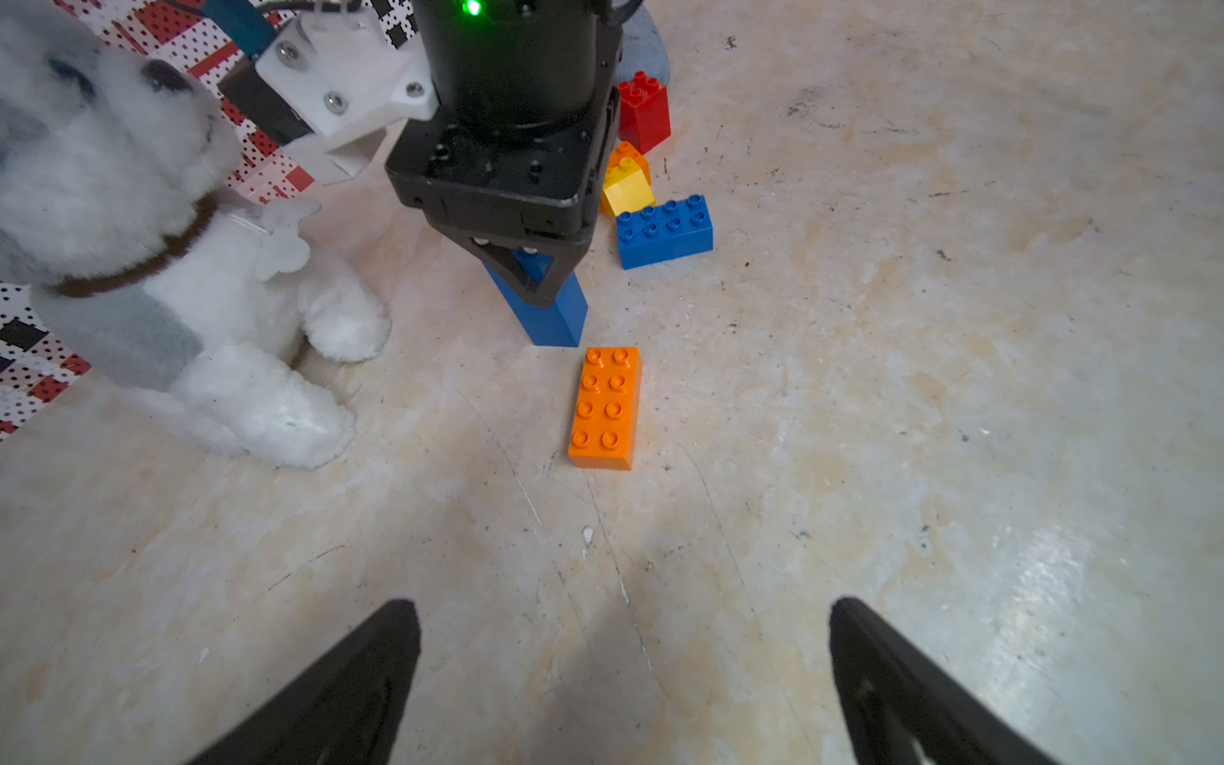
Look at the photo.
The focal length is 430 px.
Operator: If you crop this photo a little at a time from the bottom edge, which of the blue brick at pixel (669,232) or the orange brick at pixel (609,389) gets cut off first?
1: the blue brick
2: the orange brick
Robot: 2
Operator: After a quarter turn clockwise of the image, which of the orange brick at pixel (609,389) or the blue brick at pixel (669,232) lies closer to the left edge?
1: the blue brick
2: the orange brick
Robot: 2
